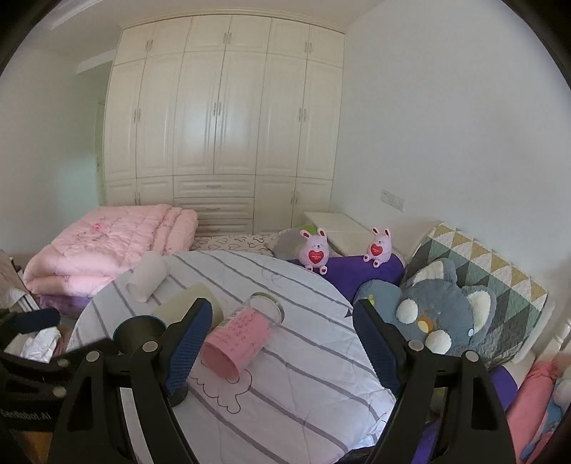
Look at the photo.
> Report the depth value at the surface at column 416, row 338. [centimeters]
About 59.6 cm
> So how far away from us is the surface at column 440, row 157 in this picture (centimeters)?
About 88.1 cm
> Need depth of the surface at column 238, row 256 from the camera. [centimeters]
About 57.4 cm
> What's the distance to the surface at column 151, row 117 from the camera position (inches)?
About 60.7 in
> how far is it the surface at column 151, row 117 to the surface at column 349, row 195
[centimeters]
About 199.6 cm
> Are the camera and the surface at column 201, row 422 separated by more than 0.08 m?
Yep
